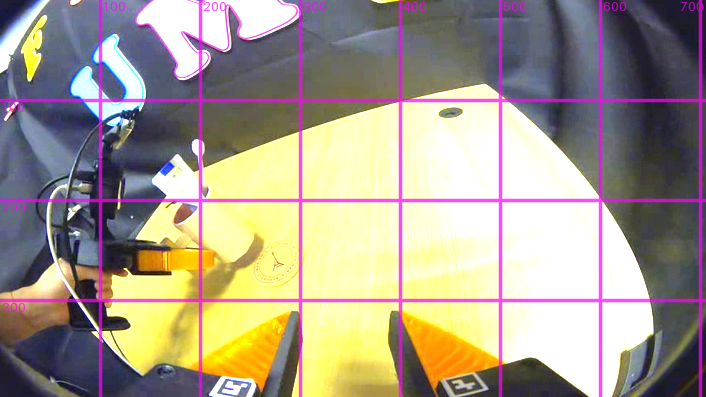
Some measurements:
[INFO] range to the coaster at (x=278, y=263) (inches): 14.2
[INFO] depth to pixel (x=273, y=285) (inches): 13.0
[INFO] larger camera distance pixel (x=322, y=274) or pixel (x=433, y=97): pixel (x=433, y=97)
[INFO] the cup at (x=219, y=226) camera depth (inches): 12.6
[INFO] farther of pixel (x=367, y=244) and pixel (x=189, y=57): pixel (x=189, y=57)
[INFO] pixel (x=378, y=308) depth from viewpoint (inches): 9.9
